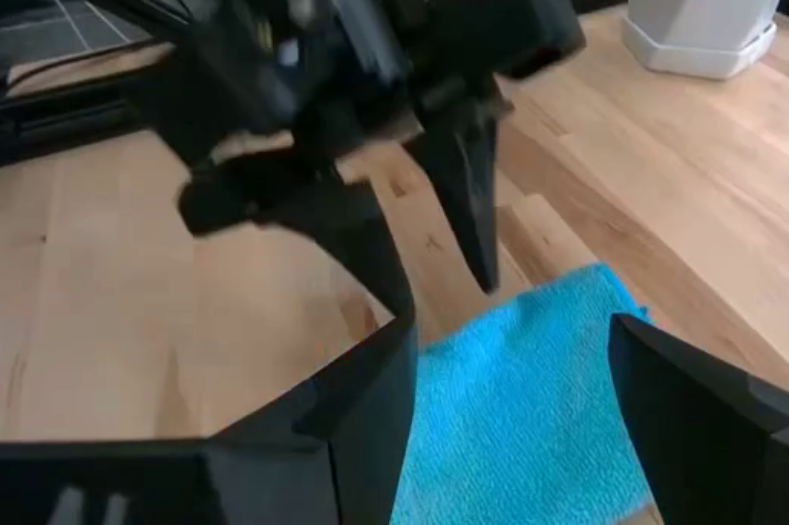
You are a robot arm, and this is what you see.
What is the remaining forward travel for the fingers to reach the teal microfiber towel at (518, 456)? (in centimeters)
=> 7.4 cm
image from the wrist: is it up or down to get on the teal microfiber towel
=> down
The teal microfiber towel, left or right of the fingertips, and how much? (in centimeters)
=> 1.1 cm to the right
